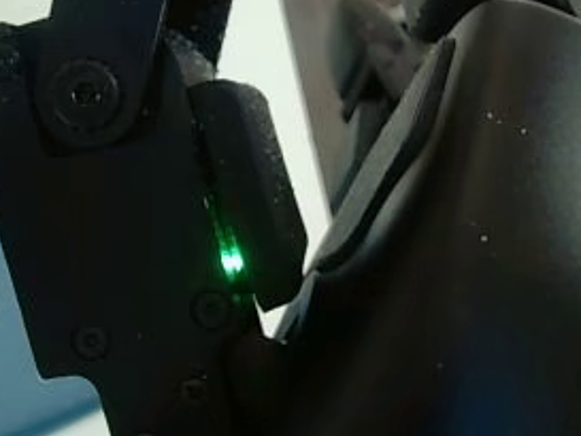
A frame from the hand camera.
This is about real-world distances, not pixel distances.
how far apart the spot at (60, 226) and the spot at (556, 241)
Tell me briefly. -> Estimated: 5 centimetres.
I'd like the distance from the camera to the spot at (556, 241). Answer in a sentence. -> It's about 6 centimetres away.
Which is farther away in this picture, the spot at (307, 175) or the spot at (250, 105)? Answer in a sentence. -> The spot at (307, 175) lies farther out.
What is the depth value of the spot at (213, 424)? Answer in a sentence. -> I'd estimate 8 centimetres.
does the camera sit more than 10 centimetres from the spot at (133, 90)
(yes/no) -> No
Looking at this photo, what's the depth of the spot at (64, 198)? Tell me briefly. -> 7 centimetres from the camera.
